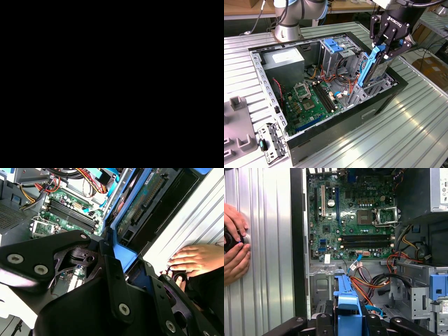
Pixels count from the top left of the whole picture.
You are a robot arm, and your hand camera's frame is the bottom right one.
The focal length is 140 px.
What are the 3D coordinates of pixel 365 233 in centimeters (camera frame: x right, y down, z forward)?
(8.4, -5.8, 40.0)

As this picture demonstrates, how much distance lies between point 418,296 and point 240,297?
1.560ft

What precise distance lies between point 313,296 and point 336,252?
6.01 inches

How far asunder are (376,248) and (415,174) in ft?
0.64

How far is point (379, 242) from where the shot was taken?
39.6cm

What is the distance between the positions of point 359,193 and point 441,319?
35.3 centimetres

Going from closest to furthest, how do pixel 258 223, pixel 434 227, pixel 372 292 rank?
pixel 372 292 → pixel 434 227 → pixel 258 223

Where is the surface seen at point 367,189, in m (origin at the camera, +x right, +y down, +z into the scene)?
(0.091, -0.186, 0.396)

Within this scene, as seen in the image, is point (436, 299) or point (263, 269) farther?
point (263, 269)

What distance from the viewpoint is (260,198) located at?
0.41 meters

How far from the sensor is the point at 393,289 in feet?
1.19

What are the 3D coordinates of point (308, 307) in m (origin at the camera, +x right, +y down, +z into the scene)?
(-0.051, 0.098, 0.253)

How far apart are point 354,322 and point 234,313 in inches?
18.14

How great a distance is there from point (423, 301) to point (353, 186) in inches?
13.28

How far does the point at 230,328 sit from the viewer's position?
1.372 ft

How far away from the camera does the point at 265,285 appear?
0.42 meters

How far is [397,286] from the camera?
36.3 centimetres

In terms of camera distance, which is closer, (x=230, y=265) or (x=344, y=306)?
(x=344, y=306)

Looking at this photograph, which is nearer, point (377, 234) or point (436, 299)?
point (436, 299)

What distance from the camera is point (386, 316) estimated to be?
0.36m

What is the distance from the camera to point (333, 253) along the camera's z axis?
1.309 feet

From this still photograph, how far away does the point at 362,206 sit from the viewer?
1.302 feet

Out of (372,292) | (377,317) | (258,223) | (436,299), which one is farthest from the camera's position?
(258,223)
